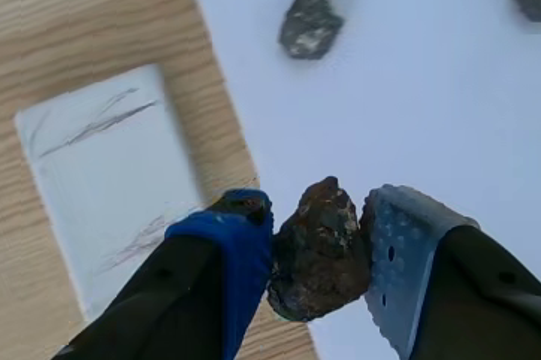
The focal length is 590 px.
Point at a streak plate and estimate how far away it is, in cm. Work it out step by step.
Location: (103, 180)
Edge pixels: (50, 217), (189, 166)
Span in pixels = sqrt((189 - 50)^2 + (217 - 166)^2) = 148 px
Real span ≈ 6.0 cm
Depth = focal length * real span / span in pixels = 590 * 6.0 / 148 = 23.9 cm
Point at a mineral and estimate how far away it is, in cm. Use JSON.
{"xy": [319, 251], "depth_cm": 12.8}
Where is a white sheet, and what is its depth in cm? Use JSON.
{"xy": [499, 112], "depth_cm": 24.6}
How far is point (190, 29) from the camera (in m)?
0.246
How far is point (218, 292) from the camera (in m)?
0.110
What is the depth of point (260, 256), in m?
0.127
